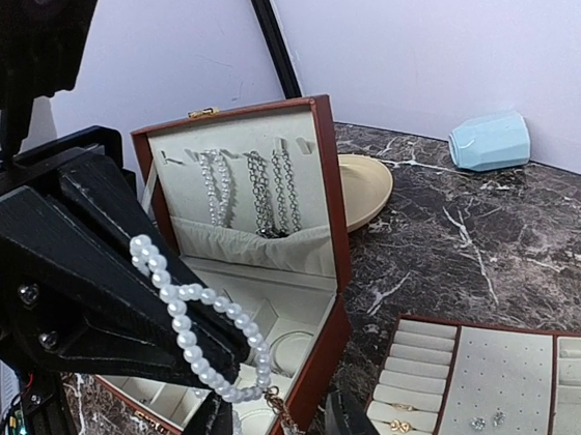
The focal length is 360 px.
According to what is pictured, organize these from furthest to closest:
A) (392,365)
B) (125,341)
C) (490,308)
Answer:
(490,308), (392,365), (125,341)

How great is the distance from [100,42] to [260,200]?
1.622 ft

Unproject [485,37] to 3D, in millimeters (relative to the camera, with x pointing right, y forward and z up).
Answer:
(293, 433, 270)

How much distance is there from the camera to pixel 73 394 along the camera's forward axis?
0.362 meters

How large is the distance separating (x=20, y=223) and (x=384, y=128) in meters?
0.717

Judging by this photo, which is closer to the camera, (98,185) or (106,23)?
(98,185)

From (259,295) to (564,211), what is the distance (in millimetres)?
397

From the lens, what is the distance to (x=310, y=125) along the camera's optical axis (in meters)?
0.278

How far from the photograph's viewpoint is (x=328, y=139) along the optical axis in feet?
0.899

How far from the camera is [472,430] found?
8.21 inches

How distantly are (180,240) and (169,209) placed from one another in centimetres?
4.1

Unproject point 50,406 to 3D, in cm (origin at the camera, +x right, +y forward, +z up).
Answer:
(-31.6, 34.8, -25.0)

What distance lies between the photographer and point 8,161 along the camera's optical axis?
9.1cm

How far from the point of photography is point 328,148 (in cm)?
27.4

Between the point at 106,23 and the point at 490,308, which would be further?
the point at 106,23

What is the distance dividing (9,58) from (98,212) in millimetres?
48

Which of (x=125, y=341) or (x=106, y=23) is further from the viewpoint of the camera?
(x=106, y=23)

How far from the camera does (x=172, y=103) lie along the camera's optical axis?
26.70 inches

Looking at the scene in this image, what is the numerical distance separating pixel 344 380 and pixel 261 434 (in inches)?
3.57

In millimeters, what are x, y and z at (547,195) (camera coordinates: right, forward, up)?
(351, 399, 32)

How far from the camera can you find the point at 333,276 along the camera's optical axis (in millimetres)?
321

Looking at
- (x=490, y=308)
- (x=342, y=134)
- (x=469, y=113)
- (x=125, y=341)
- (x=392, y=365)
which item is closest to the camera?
(x=125, y=341)

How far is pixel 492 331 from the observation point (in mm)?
268
